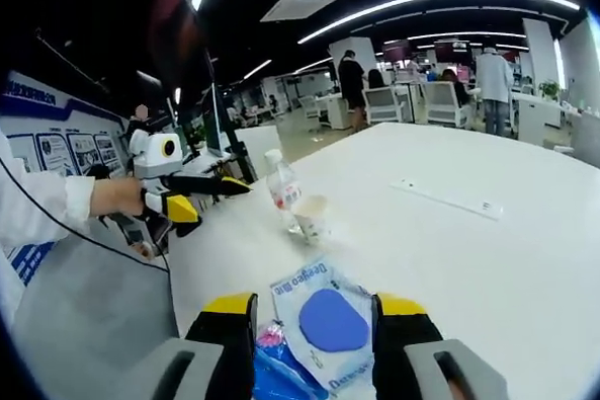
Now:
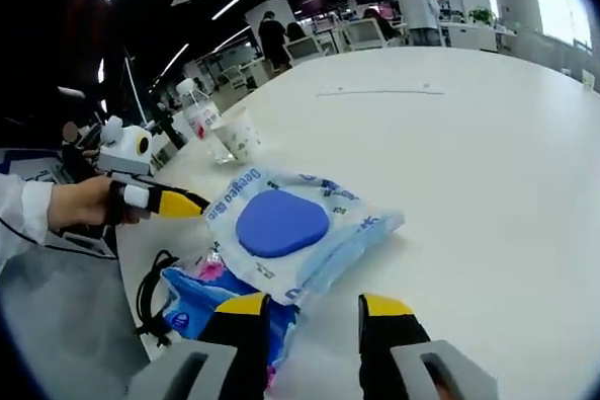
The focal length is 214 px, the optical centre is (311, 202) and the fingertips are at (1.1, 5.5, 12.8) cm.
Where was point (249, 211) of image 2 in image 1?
[312, 303]
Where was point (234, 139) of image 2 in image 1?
[310, 227]
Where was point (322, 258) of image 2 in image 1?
[358, 365]
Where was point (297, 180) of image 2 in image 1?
[355, 289]
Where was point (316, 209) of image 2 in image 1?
[362, 322]
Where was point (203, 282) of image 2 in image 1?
[268, 352]
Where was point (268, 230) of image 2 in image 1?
[324, 327]
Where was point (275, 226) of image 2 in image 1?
[331, 327]
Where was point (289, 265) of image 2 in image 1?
[335, 362]
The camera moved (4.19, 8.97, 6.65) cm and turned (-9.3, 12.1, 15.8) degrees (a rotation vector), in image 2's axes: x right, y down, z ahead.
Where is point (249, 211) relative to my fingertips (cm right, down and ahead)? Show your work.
Same point in image 1: (312, 303)
Lens distortion: too large to triangulate
Depth by eye ≈ 22.7 cm
Right of the camera ≈ -6.8 cm
Down from the camera ≈ 1.0 cm
Offset = (right, down, depth) − fingertips = (-6.8, 1.0, 22.7) − (1.1, 5.5, 12.8) = (-7.9, -4.5, 9.9) cm
If I closed now, would that point be between the fingertips? no
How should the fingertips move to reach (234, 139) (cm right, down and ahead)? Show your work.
Same point in image 1: (310, 227)
Lens distortion: too large to triangulate
Depth by eye ≈ 30.0 cm
Right of the camera ≈ -11.7 cm
Down from the camera ≈ -9.5 cm
Offset = (right, down, depth) − fingertips = (-11.7, -9.5, 30.0) − (1.1, 5.5, 12.8) = (-12.8, -15.0, 17.2) cm
If I closed now, would that point be between the fingertips? no
